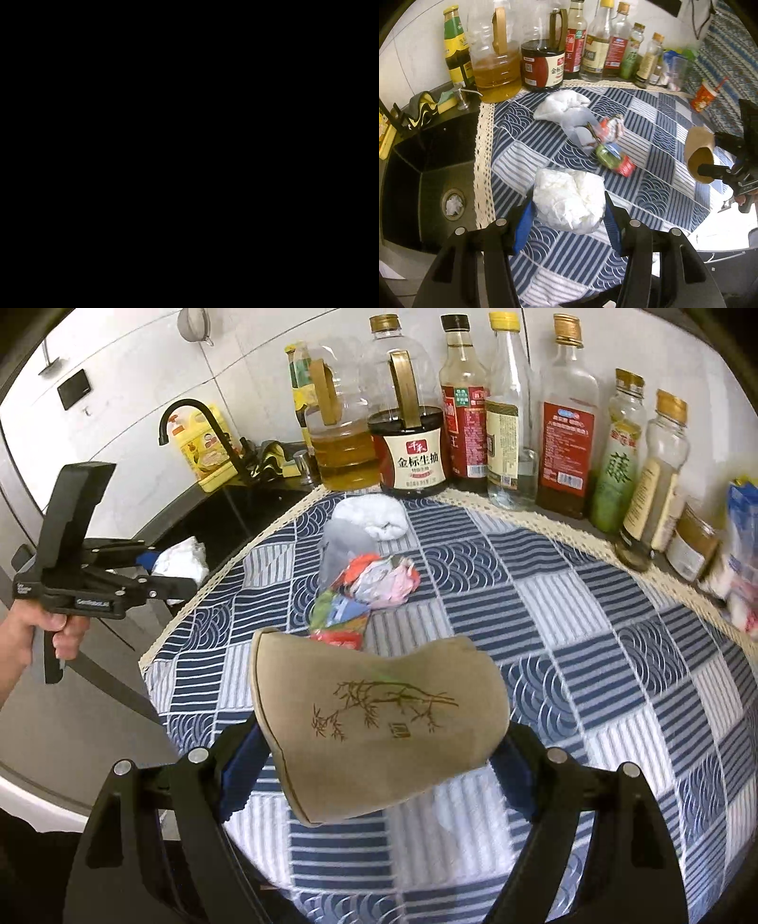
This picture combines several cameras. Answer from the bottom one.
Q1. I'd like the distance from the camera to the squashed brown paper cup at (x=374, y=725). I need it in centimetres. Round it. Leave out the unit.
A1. 8

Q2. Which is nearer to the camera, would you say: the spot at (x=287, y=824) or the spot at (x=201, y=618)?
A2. spot at (x=287, y=824)

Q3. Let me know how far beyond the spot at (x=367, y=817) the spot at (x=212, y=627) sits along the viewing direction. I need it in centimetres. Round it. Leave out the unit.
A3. 14

